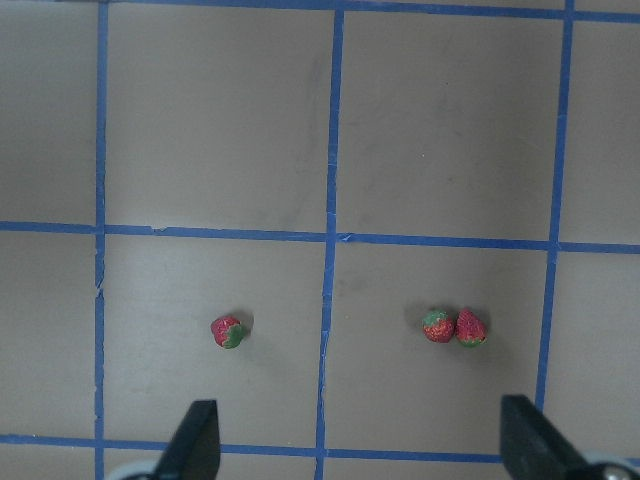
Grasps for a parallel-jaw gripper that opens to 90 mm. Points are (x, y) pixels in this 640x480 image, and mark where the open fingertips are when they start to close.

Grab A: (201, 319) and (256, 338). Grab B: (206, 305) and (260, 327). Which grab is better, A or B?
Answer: A

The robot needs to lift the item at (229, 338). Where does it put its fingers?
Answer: [[208, 313], [251, 343]]

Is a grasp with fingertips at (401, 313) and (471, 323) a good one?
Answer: No

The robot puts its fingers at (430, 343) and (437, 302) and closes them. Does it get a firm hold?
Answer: Yes

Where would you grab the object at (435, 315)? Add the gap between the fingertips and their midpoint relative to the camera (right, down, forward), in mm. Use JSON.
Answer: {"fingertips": [[416, 339], [453, 306]], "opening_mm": 52, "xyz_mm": [121, 87, 493]}

